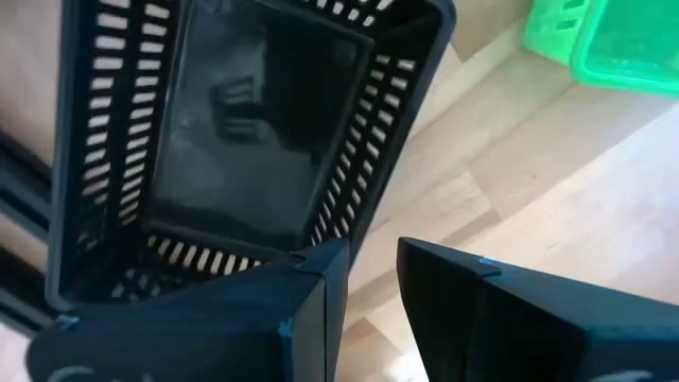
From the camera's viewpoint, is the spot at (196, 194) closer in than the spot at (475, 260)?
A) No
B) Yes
A
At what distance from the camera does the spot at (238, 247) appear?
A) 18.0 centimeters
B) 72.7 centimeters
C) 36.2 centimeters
A
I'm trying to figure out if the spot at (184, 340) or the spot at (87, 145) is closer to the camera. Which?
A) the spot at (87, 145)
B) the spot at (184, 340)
B
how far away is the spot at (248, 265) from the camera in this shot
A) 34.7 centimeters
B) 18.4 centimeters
B
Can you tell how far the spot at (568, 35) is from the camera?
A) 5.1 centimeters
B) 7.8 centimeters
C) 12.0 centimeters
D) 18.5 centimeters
C
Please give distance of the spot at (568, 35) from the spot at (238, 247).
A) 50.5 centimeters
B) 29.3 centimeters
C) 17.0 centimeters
C
